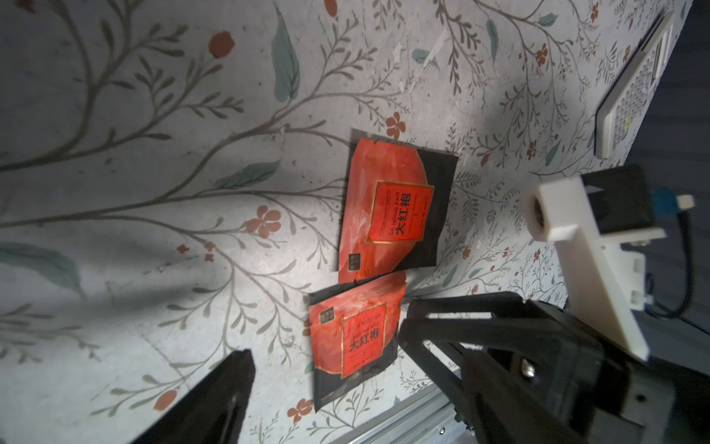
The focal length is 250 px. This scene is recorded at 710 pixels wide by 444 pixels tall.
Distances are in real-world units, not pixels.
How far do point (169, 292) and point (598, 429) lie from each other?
19.4 centimetres

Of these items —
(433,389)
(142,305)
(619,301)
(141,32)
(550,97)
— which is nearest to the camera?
(141,32)

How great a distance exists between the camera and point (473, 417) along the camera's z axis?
86 mm

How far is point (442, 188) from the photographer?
0.576ft

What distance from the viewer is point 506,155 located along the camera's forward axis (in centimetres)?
22.0

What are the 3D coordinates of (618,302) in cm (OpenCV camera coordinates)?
(13.0, 3.7, 12.2)

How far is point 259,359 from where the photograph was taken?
0.140 metres

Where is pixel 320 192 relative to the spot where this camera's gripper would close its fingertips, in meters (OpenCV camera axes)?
(-0.018, -0.065, 0.034)

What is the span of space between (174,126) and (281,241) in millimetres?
62

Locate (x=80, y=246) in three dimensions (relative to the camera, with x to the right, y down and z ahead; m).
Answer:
(-0.094, 0.008, 0.085)

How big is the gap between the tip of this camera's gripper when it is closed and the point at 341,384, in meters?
0.107

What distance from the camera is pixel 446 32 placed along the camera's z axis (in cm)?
14.3

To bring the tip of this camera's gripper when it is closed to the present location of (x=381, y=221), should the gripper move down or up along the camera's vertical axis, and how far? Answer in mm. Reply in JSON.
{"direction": "up", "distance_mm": 50}

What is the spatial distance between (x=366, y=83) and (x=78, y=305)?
0.146 meters

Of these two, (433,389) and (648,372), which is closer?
(648,372)

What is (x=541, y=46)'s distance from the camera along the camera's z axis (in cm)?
19.9

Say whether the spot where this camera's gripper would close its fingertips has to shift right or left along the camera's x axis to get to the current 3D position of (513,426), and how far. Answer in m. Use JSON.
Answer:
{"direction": "right", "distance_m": 0.042}

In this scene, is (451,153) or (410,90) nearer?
(410,90)

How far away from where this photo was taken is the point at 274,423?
162 millimetres

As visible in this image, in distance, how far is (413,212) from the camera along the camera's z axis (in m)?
0.167

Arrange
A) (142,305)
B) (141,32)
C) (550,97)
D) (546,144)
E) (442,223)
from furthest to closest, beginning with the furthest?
(546,144), (550,97), (442,223), (142,305), (141,32)

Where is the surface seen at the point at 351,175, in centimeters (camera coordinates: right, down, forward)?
(-0.2, -2.3, 13.4)

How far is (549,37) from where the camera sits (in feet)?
0.664

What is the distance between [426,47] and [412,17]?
17 mm

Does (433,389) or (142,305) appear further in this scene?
(433,389)

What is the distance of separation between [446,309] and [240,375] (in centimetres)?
14.7

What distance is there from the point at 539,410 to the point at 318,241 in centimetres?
10.7
